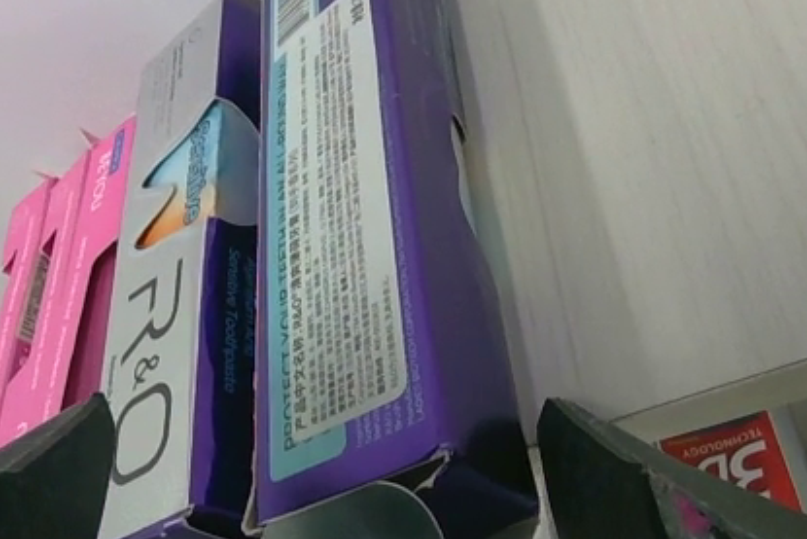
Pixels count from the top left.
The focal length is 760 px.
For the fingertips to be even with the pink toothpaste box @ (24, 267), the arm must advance 133 mm.
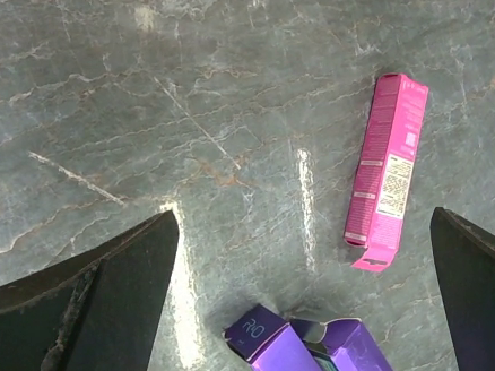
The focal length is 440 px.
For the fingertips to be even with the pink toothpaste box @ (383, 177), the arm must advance 162 mm.
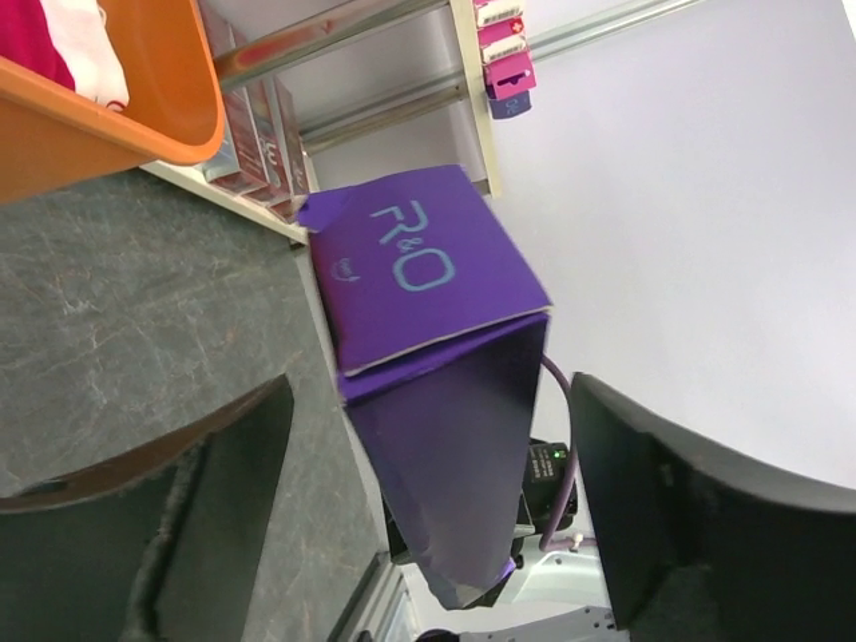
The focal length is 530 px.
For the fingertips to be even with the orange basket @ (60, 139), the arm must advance 137 mm.
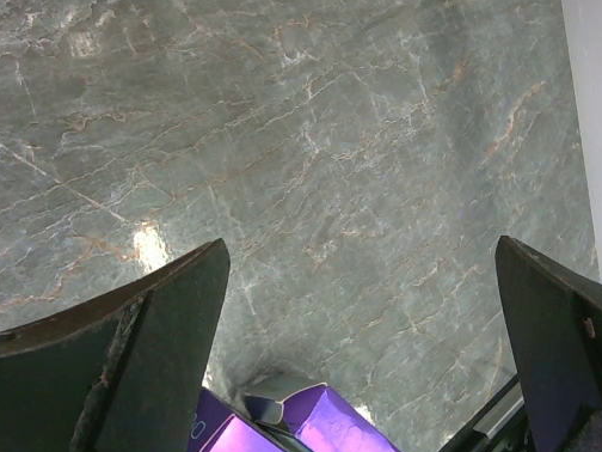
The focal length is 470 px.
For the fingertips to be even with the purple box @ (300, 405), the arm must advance 9 mm.
